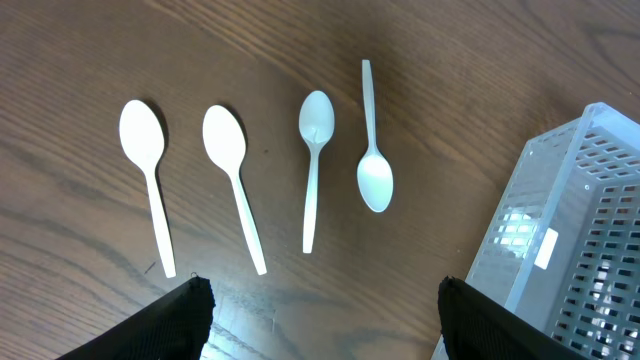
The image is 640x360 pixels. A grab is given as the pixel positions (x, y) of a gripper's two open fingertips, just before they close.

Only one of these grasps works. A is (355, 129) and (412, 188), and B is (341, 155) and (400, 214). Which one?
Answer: B

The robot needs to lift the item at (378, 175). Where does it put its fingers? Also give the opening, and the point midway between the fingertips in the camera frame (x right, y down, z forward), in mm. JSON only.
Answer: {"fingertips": [[339, 175], [404, 187]], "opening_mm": 71, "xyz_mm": [52, 1, 340]}

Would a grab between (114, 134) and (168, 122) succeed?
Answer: Yes

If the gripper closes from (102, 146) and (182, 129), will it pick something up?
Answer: Yes

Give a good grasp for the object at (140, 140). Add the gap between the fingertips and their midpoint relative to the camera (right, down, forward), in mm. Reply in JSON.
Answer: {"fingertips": [[111, 142], [176, 132]], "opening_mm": 60, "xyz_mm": [-174, -42, 314]}

